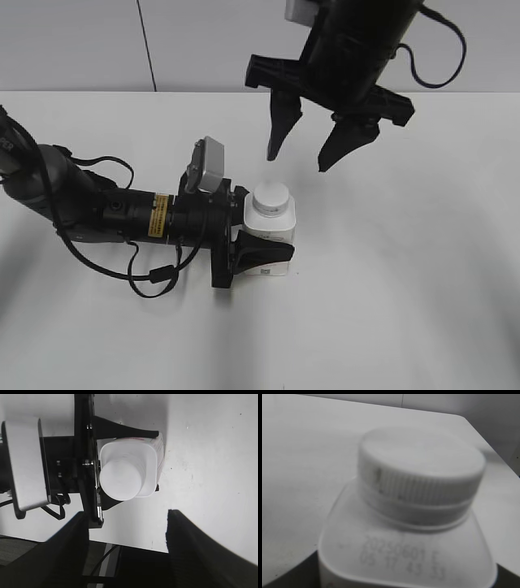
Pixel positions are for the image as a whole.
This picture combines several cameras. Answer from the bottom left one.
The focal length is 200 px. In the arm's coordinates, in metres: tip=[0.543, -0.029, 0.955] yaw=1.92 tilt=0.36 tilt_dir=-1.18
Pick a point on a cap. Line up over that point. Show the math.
Cap: at (120, 479)
Where the gripper would land: (155, 478)
Gap right in the picture ≈ -0.025 m
Gap up in the picture ≈ 0.006 m
Picture right, in the arm's axes = (cos(yaw), sin(yaw)) = (cos(1.92), sin(1.92)) = (-0.342, 0.940)
Picture up, in the arm's axes = (-sin(yaw), cos(yaw)) = (-0.940, -0.342)
Move = gap right * picture right + gap up * picture up = -0.025 * (-0.342, 0.940) + 0.006 * (-0.940, -0.342) = (0.003, -0.026) m
Target = tip + move = (0.543, -0.029) + (0.003, -0.026) = (0.546, -0.055) m
Length of the move = sqrt(0.003^2 + (-0.026)^2) = 0.026 m
Already lined up (within 0.02 m)? 0.026 >= 0.02, so no
